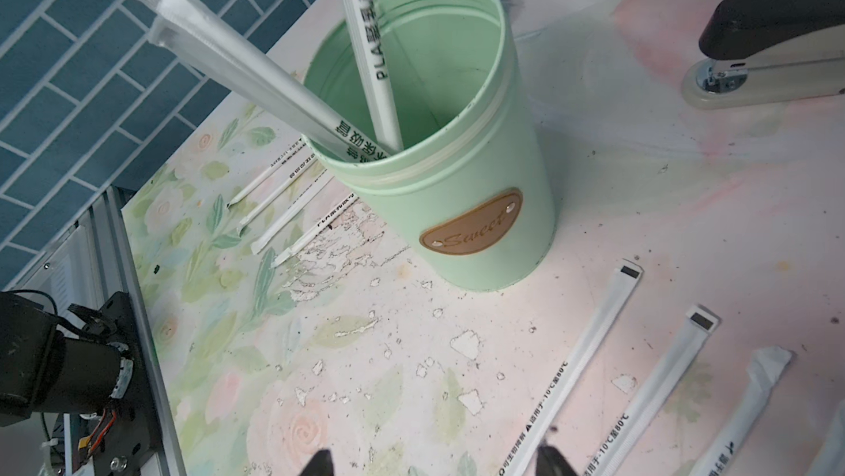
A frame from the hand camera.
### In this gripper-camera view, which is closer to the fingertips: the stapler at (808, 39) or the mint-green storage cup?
mint-green storage cup

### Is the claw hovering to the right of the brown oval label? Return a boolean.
false

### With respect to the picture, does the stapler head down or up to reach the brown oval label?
down

